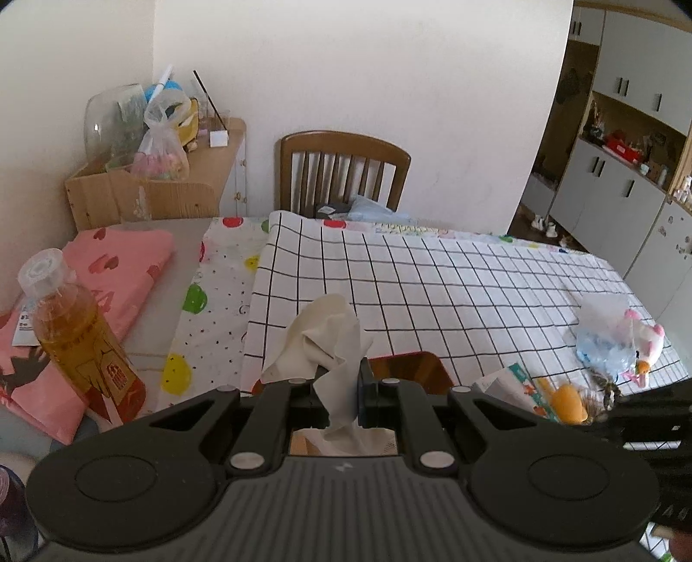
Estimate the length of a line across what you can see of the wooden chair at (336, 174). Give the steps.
Actual size ≈ 46.6 cm
Endpoints: (275, 174), (407, 175)
Size in the image = √((407 - 275)² + (175 - 174)²) = 132 px
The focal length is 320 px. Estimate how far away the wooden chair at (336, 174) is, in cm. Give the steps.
Distance = focal length × actual size / size in the image = 320 × 46.6 / 132 = 113.0 cm
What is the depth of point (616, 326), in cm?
41.9
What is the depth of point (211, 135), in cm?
79.5
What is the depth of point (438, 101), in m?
1.057
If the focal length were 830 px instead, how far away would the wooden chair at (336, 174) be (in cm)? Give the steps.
Distance = focal length × actual size / size in the image = 830 × 46.6 / 132 = 293.0 cm
